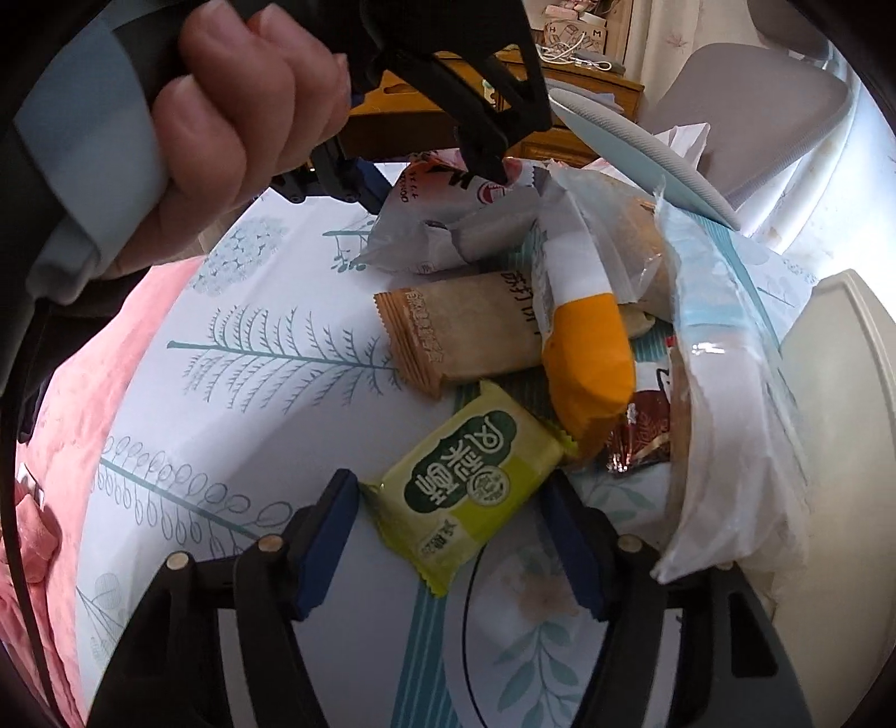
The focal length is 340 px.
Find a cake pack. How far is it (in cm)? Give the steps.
Location: (471, 482)
Endpoints: (418, 443), (507, 521)
Size in the image = sqrt((507 - 418)^2 + (521 - 443)^2) = 118 px
Actual size: about 4.0 cm
Distance from the camera = focal length * actual size / size in the image = 340 * 4.0 / 118 = 11.5 cm
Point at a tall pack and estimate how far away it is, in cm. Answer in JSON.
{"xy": [588, 359], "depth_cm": 9.3}
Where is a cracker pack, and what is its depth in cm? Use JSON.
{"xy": [454, 336], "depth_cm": 14.3}
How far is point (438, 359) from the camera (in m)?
0.14
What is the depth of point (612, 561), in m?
0.07
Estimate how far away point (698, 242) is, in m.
0.09
